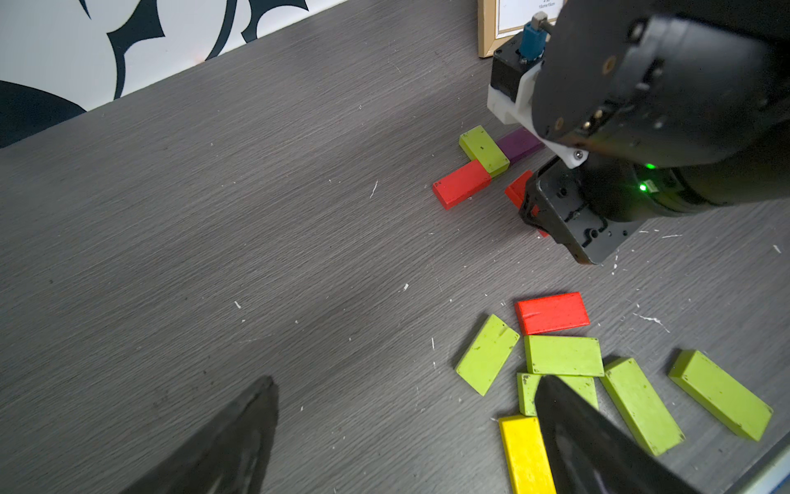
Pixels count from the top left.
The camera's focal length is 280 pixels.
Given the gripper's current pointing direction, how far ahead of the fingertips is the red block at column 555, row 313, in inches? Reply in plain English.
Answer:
Along the gripper's pointing direction, the red block at column 555, row 313 lies ahead of the fingertips by 5.2 in.
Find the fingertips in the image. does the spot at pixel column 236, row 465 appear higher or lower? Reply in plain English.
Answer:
The spot at pixel column 236, row 465 is lower in the image.
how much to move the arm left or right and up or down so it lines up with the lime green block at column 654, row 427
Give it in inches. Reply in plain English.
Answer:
You point straight at the lime green block at column 654, row 427 after moving 7.8 in right and 5.4 in down.
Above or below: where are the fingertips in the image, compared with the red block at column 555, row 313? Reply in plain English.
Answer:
In the image, the fingertips are below the red block at column 555, row 313.
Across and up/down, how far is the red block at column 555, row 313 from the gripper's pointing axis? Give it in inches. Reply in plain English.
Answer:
To line the gripper up with the red block at column 555, row 313 in its own frame, it should move 5.5 in right and 3.3 in down.
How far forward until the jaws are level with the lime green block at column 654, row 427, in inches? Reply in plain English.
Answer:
The forward offset of the lime green block at column 654, row 427 from the gripper's fingertips along the approach axis is 2.7 in.
